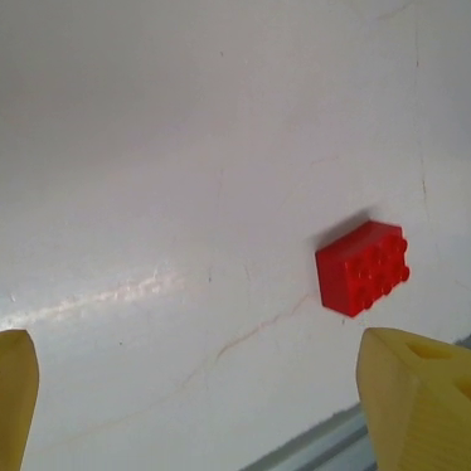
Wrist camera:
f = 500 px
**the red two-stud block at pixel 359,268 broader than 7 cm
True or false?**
False.

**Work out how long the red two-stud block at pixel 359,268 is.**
5.3 cm.

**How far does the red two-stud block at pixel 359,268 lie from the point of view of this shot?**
24.1 cm.

